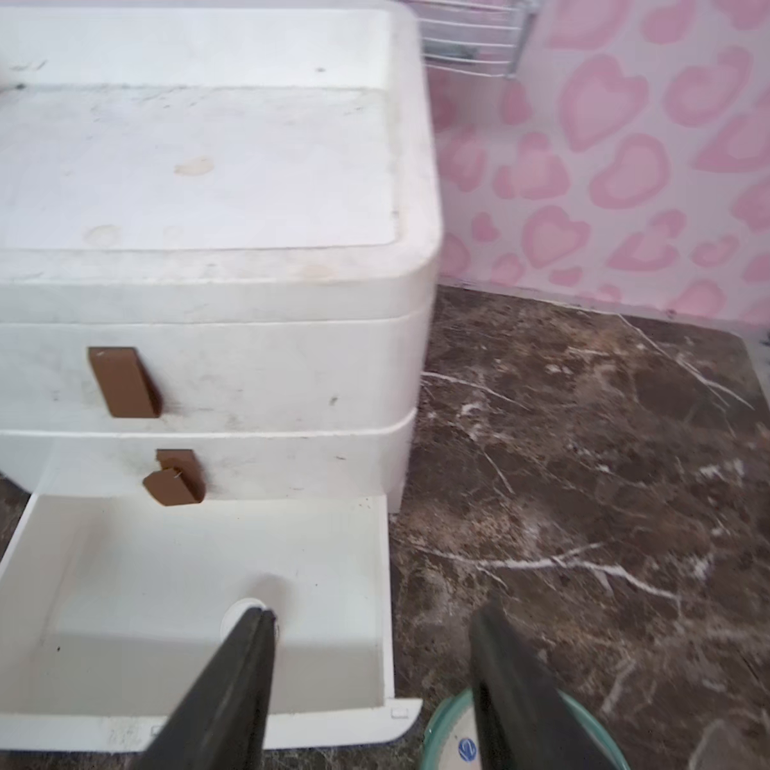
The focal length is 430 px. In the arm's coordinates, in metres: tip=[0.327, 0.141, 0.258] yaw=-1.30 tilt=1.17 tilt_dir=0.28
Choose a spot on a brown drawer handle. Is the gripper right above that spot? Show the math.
Brown drawer handle: pixel (131, 394)
Where the gripper would land: (366, 719)
Offset right in the picture ≈ -0.103 m
Offset up in the picture ≈ 0.095 m
Picture right, in the arm's axes = (cos(yaw), sin(yaw)) = (cos(-1.30), sin(-1.30)) = (0.267, -0.964)
Picture up, in the arm's axes = (-sin(yaw), cos(yaw)) = (0.964, 0.267)
Move = offset right · picture right + offset up · picture up = -0.103 · (0.267, -0.964) + 0.095 · (0.964, 0.267) = (0.064, 0.125) m
New position = tip + move = (0.327, 0.141) + (0.064, 0.125) = (0.391, 0.266) m
Distance to move = √(0.064² + 0.125²) = 0.140 m
Lined up (within 0.02 m)? 0.140 ≥ 0.02, so no
